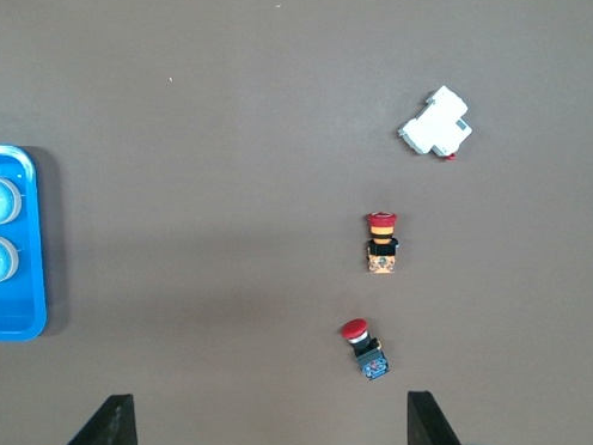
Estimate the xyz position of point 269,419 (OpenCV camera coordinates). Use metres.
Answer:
(-0.039, 0.287, 0.666)

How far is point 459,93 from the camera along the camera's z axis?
60.2cm

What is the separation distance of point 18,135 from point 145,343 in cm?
33.2

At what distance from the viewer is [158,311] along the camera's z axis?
64.9 centimetres

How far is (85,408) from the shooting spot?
0.671 m

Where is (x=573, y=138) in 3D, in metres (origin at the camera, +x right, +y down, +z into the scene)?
(0.366, -0.111, 0.605)

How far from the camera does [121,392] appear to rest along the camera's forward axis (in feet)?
2.187

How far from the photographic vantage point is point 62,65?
61.1 cm

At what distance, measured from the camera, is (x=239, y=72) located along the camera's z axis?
0.606m

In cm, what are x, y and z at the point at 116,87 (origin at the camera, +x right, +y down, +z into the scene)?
(-23.7, -17.7, 61.3)

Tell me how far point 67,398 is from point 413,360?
1.657 ft

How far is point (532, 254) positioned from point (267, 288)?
1.206ft

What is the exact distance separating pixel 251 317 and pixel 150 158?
257 mm

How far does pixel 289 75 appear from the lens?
1.986 ft

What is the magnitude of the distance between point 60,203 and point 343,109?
405 millimetres

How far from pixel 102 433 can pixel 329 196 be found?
1.700 feet

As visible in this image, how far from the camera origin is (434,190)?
619 millimetres

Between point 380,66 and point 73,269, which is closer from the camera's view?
point 380,66

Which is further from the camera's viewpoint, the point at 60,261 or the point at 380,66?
the point at 60,261

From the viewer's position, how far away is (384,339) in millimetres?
647
